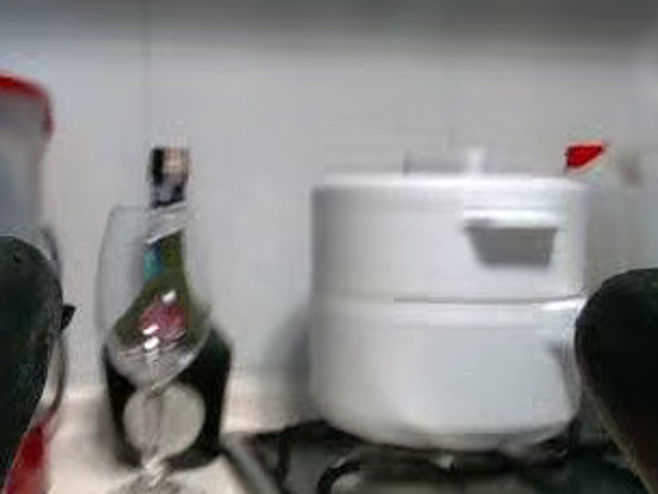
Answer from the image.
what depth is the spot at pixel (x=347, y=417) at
54.6 cm
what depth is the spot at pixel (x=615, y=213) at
64.3 cm
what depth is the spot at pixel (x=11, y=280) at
8.6 cm
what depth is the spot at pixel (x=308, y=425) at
61.3 cm
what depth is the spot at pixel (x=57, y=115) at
66.2 cm
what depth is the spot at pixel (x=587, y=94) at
81.6 cm
